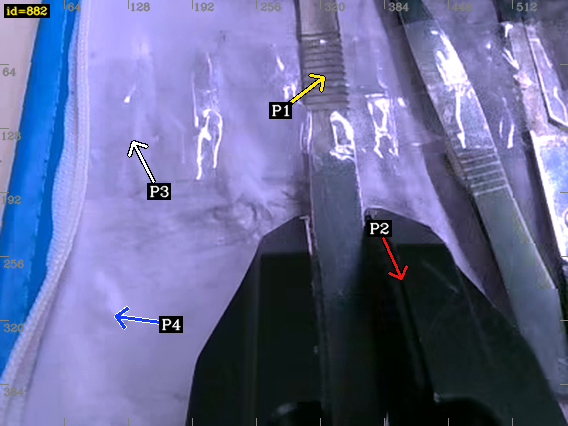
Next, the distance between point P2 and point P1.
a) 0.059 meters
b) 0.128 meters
a) 0.059 meters

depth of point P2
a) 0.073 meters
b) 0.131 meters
a) 0.073 meters

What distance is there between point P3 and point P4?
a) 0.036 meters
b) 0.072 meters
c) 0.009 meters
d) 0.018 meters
a) 0.036 meters

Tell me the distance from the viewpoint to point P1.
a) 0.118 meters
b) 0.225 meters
a) 0.118 meters

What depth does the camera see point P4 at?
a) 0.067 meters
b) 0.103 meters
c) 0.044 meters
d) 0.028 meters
b) 0.103 meters

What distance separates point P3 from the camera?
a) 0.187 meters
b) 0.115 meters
b) 0.115 meters

